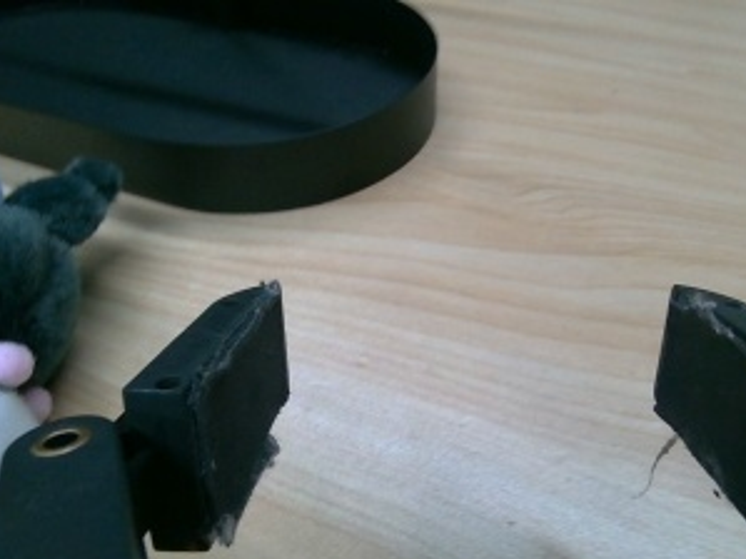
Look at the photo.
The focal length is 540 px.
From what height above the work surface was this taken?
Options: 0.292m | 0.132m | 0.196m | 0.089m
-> 0.132m
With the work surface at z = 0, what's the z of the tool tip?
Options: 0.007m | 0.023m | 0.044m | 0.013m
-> 0.044m
